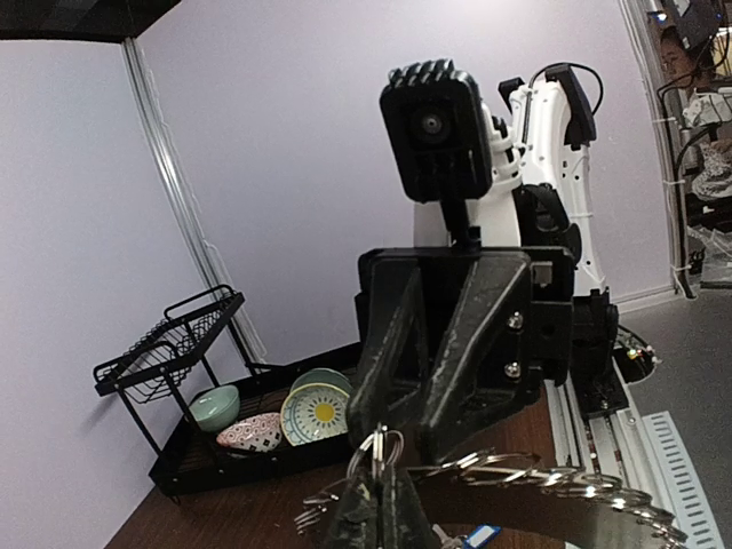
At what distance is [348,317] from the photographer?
2.825 ft

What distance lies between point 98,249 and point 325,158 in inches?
19.48

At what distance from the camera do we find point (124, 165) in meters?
0.707

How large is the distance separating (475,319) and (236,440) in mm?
539

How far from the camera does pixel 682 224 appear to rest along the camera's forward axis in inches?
21.94

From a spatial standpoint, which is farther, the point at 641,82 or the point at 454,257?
the point at 641,82

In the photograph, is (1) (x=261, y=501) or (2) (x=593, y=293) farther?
(1) (x=261, y=501)

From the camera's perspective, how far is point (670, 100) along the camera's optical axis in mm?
475

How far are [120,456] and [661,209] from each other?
1.113m

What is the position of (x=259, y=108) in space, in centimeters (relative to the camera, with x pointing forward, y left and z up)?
(72.0, 24.7, 37.0)

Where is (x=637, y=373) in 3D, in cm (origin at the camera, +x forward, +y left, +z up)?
(47.1, -38.6, -13.0)

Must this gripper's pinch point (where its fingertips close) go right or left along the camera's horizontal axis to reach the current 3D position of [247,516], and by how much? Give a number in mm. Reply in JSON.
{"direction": "left", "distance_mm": 192}

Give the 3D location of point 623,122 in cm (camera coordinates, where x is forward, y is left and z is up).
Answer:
(54.9, -44.1, 29.0)

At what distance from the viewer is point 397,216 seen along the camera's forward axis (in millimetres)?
741

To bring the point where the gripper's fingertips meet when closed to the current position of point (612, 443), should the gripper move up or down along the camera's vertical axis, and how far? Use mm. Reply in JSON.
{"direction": "down", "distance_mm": 145}

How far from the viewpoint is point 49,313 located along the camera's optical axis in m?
0.498

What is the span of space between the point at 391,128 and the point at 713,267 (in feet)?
2.703

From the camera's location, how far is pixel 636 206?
598 millimetres

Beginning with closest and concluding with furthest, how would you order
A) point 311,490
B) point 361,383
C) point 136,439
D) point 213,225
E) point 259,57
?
point 361,383
point 311,490
point 136,439
point 259,57
point 213,225

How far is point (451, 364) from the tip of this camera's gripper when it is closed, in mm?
38

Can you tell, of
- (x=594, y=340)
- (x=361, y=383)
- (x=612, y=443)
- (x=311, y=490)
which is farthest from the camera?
(x=311, y=490)

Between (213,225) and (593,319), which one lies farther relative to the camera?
(213,225)

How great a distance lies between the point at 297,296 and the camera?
87.7 cm

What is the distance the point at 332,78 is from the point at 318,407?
0.596 meters

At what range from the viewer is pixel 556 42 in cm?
53.2

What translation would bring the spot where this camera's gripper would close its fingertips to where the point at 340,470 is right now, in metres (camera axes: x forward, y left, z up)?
(0.433, 0.056, -0.223)

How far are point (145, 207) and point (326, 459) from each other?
26.43 inches
